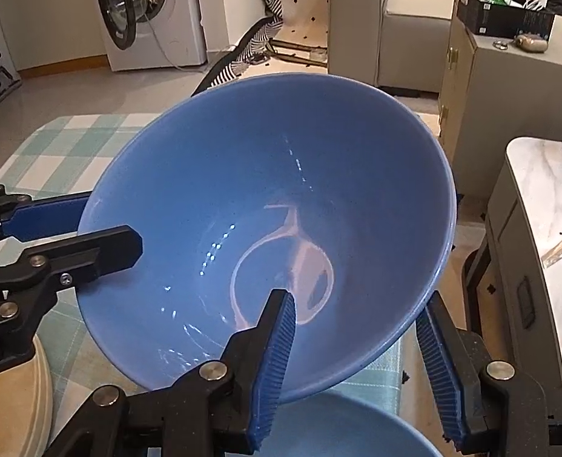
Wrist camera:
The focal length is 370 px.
pixel (191, 46) distance from lens (centimeters): 158
closest to lens, pixel (490, 383) or pixel (221, 150): pixel (490, 383)
nearest pick (pixel (419, 261), pixel (123, 75)): pixel (419, 261)
pixel (419, 261) distance from pixel (559, 414) (centimeters): 8
pixel (161, 70) camera distance (centimeters): 174
pixel (559, 414) camera range (centimeters): 6
est. distance pixel (161, 70) to pixel (221, 150) (centimeters): 181
